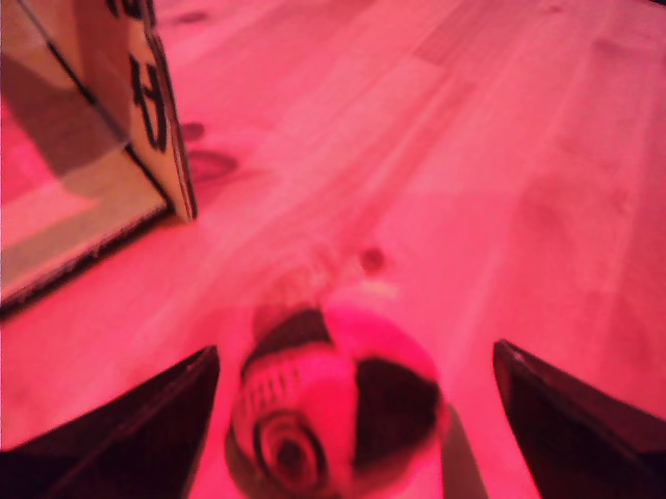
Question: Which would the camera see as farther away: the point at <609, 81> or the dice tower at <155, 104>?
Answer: point at <609, 81>

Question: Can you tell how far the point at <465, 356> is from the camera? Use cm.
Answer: 16.5

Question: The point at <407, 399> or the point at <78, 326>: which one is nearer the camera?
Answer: point at <407, 399>

